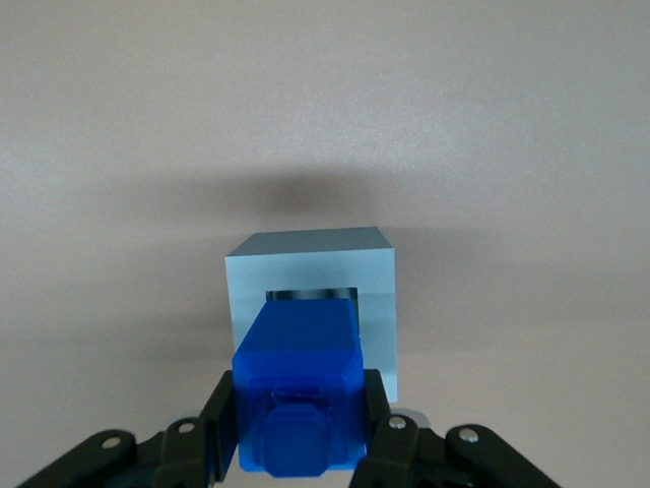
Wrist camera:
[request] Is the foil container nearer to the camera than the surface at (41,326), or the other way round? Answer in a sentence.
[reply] There isn't a foil container in this view.
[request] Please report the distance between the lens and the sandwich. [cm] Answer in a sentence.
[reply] I can't answer that: there isn't a sandwich in the photo.
[request] Where in the image do you see the small bright-blue plastic block, and how far from the camera (in cm)?
[reply] (301,391), 13.5 centimeters
